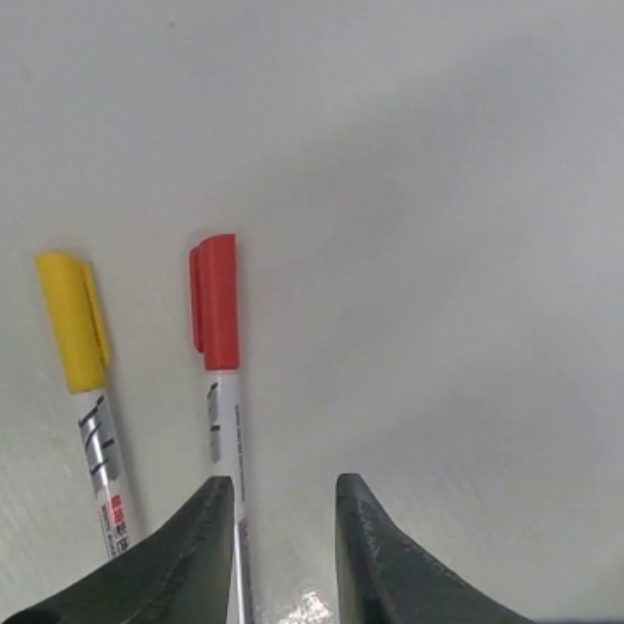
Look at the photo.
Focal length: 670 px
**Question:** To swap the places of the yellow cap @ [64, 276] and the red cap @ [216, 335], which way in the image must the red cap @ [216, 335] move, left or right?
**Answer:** Left

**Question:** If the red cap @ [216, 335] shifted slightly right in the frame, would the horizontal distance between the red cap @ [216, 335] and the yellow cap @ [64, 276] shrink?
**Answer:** No

